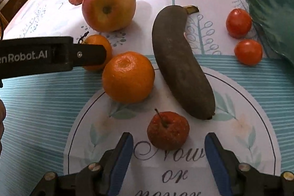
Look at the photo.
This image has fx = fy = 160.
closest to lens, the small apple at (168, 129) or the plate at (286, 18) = small apple
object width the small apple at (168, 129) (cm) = 3
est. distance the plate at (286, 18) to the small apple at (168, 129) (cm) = 25
